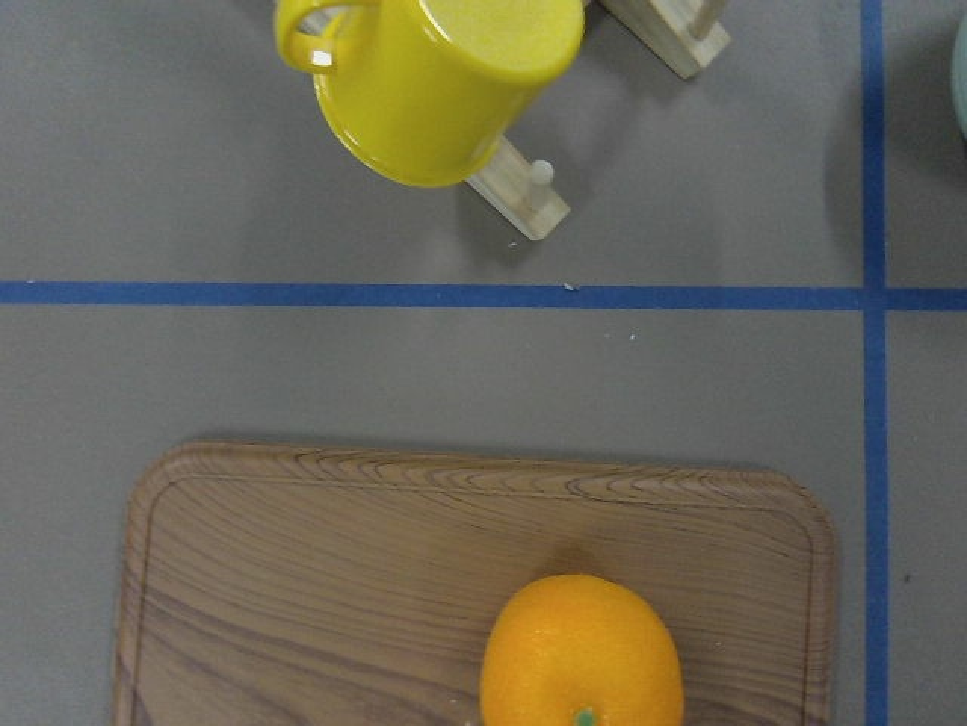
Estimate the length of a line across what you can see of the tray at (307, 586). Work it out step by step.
True size ≈ 30.7 cm
Opposite edges: (123, 584), (833, 584)
Size in the image = 833 - 123 = 710 px
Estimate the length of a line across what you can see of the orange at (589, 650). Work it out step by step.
True size ≈ 7.4 cm
Opposite edges: (485, 650), (676, 650)
Size in the image = 676 - 485 = 191 px
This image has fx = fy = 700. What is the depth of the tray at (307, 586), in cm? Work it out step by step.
Distance = focal length · true size / size in the image = 700 · 30.7 / 710 = 30.3 cm
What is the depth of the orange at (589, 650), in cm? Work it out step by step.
Distance = focal length · true size / size in the image = 700 · 7.4 / 191 = 27.1 cm
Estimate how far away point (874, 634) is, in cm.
31.1
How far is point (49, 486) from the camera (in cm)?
31.5
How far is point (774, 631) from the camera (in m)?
0.30
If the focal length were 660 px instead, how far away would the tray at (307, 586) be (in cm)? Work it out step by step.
Distance = focal length · true size / size in the image = 660 · 30.7 / 710 = 28.5 cm
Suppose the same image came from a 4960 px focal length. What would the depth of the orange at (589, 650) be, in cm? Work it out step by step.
Distance = focal length · true size / size in the image = 4960 · 7.4 / 191 = 192.2 cm
